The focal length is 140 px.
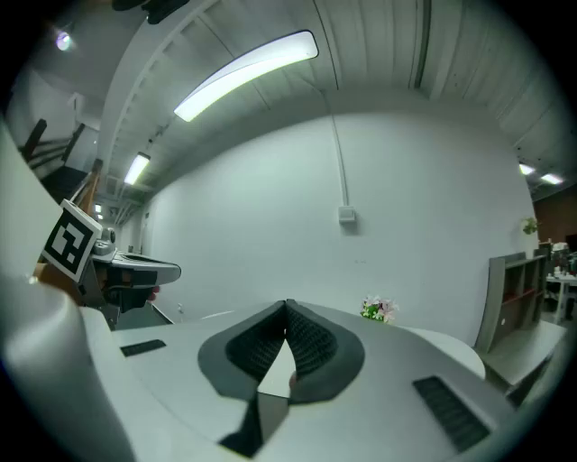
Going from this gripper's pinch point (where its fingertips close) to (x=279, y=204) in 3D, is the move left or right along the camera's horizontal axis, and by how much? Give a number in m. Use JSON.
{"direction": "left", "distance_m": 0.052}

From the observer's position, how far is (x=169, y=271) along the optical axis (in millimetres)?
163

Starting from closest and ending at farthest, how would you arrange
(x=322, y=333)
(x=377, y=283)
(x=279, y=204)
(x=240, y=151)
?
(x=322, y=333) < (x=377, y=283) < (x=279, y=204) < (x=240, y=151)

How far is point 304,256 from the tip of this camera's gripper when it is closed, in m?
0.713

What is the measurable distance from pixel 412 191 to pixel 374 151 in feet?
1.132

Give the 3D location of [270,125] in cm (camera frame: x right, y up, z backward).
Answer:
(-16.2, 97.9, -106.2)

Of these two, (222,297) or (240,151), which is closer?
(222,297)

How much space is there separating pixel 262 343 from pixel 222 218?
3.918 ft

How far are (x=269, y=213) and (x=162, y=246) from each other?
1.832 metres

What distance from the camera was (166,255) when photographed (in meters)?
1.483

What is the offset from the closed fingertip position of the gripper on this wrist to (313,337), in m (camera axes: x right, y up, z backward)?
(0.022, -0.012, 0.034)

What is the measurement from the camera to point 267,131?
1.067 meters

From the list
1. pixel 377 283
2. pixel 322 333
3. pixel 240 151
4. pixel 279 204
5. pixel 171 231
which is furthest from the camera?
pixel 171 231

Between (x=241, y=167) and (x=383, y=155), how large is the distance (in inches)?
43.59

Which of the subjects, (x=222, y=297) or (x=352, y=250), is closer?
(x=352, y=250)

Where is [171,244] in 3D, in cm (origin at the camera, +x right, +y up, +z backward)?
(-150.6, -16.1, -144.4)

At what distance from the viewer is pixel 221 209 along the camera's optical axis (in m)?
1.132

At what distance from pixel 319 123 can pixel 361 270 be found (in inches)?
42.78

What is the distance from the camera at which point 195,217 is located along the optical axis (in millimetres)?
1283

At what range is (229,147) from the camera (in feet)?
4.053

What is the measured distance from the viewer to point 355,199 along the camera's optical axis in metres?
0.733

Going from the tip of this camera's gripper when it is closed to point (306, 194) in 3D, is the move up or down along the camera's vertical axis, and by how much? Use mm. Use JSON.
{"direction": "up", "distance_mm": 296}

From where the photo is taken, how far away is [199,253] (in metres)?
1.184

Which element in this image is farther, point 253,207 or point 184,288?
point 184,288

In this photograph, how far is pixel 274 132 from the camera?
1.033m

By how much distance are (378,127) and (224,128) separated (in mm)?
1596

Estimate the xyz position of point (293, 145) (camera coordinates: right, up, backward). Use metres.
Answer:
(0.037, 0.662, -0.940)
